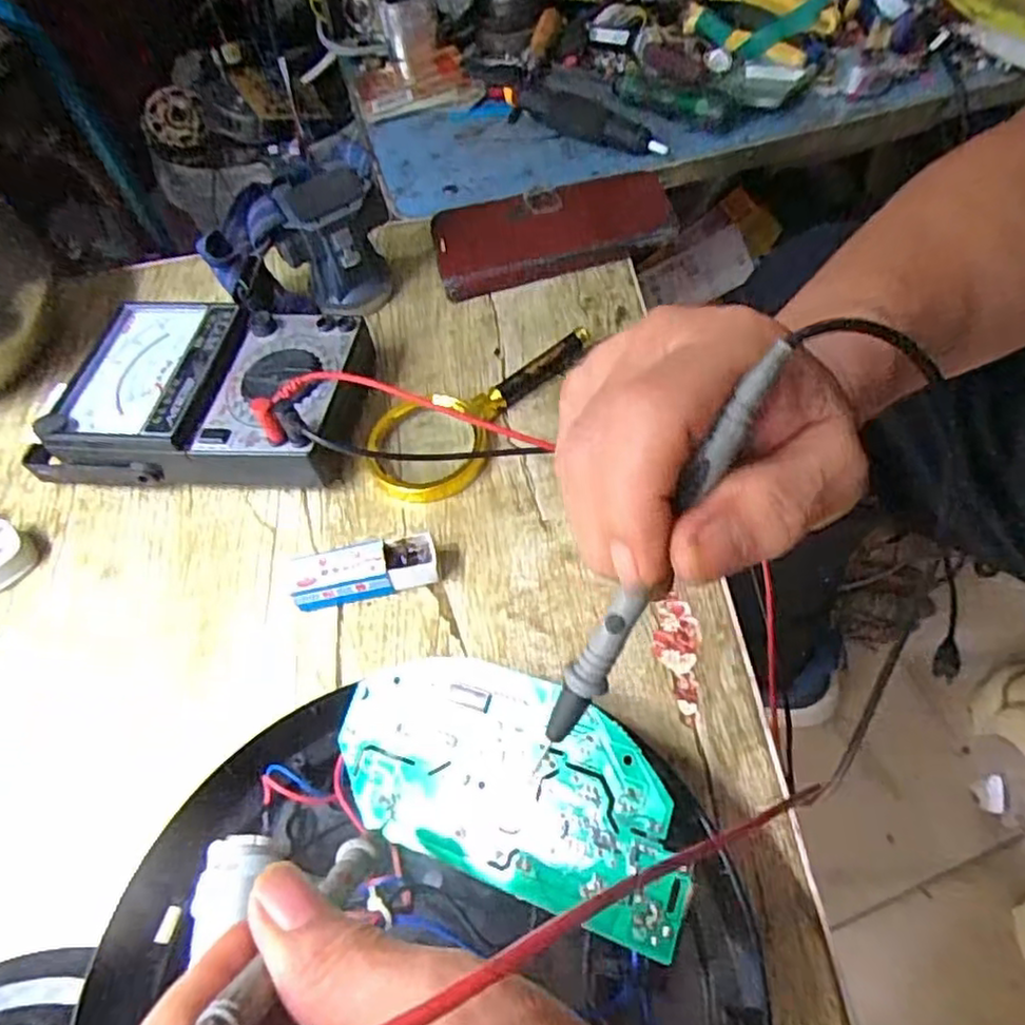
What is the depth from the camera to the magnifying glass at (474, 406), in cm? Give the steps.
Opposite edges: (367, 438), (586, 350)
Physical size across the view ≈ 13.8 cm
Size in the image = √((586 − 367)² + (438 − 350)²) = 236 px
Focal length ≈ 720 px
Depth = focal length × physical size ÷ size in the image = 720 × 13.8 ÷ 236 = 42.1 cm
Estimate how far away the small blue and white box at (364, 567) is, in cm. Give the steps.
Opposite edges: (289, 587), (437, 555)
Physical size across the view ≈ 7.6 cm
Size in the image = √((437 − 289)² + (587 − 555)²) = 151 px
Depth = focal length × physical size ÷ size in the image = 720 × 7.6 ÷ 151 = 36.2 cm
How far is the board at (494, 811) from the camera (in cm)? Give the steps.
Opposite edges: (341, 725), (692, 884)
Physical size across the view ≈ 14.5 cm
Size in the image = √((692 − 341)² + (884 − 725)²) = 385 px
Depth = focal length × physical size ÷ size in the image = 720 × 14.5 ÷ 385 = 27.1 cm
